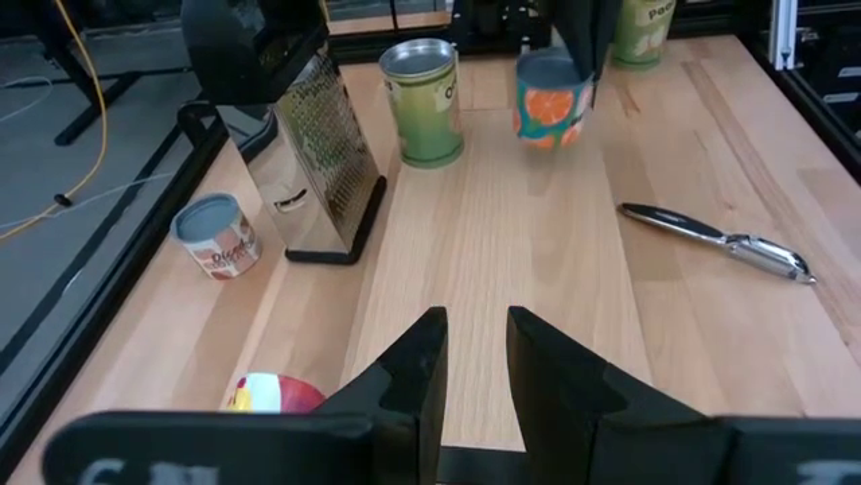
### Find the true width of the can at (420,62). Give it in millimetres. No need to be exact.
about 63 mm

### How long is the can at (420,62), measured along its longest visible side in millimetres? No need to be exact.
about 118 mm

